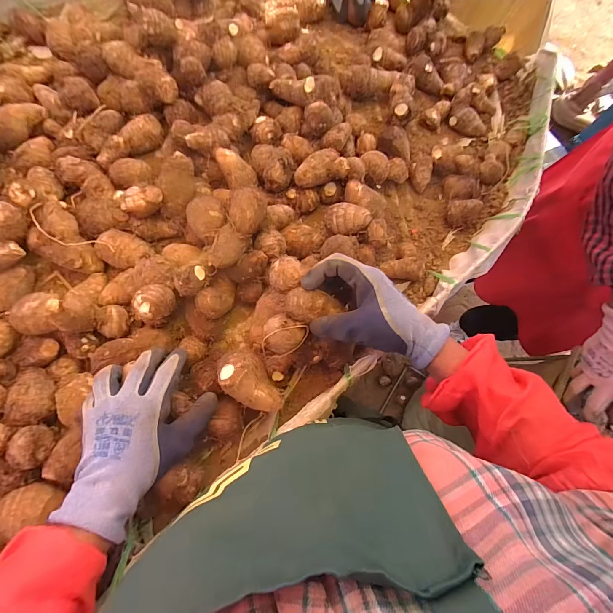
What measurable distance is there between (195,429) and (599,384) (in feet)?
1.78

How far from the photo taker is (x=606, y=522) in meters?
0.22

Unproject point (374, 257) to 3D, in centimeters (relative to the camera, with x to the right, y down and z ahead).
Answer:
(9.7, -7.0, 47.4)

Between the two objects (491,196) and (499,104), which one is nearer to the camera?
(491,196)

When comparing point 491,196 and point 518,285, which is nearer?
point 491,196

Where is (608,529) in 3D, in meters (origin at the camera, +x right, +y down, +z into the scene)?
(0.194, 0.143, 0.212)

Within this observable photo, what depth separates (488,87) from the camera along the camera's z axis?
64.4cm

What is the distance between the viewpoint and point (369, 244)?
1.534 feet

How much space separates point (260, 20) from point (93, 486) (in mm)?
727

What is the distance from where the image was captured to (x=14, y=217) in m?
0.42

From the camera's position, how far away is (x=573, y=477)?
0.28 meters

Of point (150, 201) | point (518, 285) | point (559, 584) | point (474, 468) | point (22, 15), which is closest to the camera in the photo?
point (559, 584)

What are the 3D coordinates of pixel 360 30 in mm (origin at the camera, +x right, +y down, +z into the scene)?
(108, -543, 658)

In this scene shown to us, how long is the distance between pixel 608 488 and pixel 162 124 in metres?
0.69

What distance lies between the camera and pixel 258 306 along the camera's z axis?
0.44 metres

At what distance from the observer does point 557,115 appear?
198.7 cm

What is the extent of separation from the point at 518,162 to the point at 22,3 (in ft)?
2.78

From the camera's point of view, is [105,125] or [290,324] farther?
[105,125]

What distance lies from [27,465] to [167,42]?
60.5 centimetres

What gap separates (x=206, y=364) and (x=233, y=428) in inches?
3.20

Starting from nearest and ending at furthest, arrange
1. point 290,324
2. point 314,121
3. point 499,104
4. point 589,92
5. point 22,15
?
point 290,324 < point 314,121 < point 22,15 < point 499,104 < point 589,92

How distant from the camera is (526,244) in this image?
2.479 feet

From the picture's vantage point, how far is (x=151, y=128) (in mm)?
507
